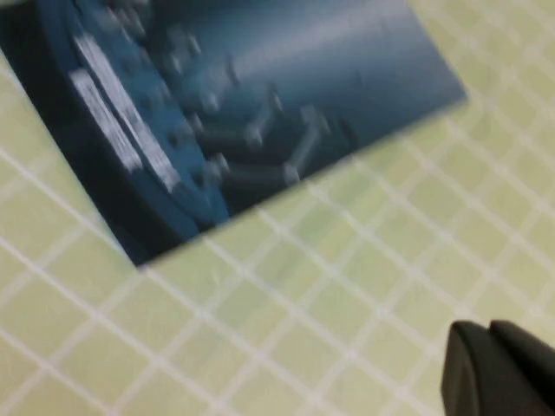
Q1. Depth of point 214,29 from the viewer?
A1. It's 37.9 cm away.

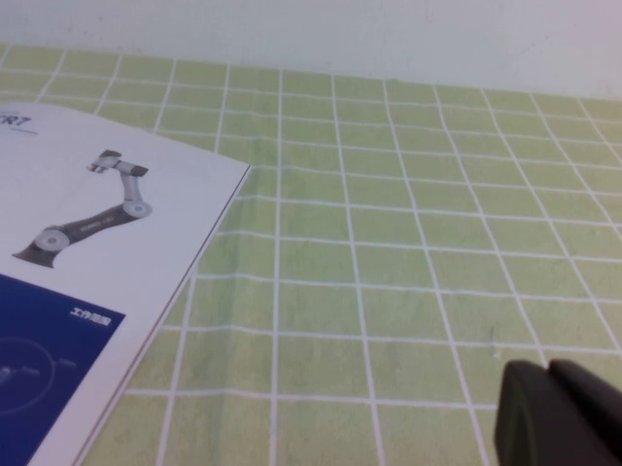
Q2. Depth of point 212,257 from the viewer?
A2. It's 34.7 cm away.

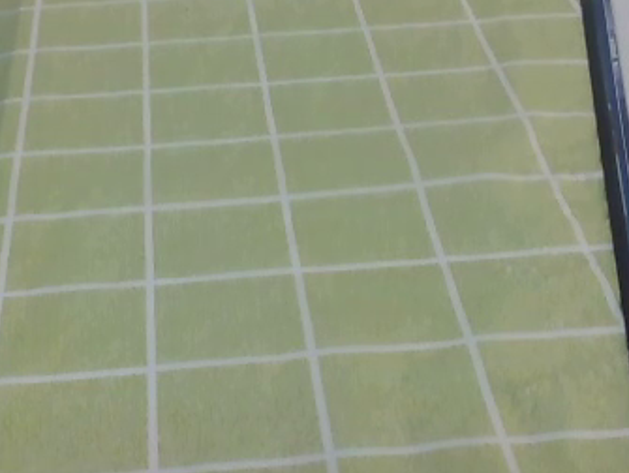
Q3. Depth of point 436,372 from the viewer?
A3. It's 35.8 cm away.

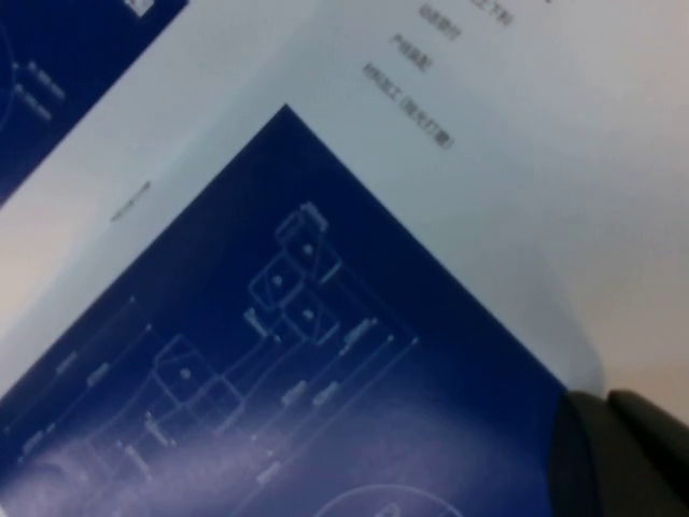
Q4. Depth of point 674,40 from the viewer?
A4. It's 11.8 cm away.

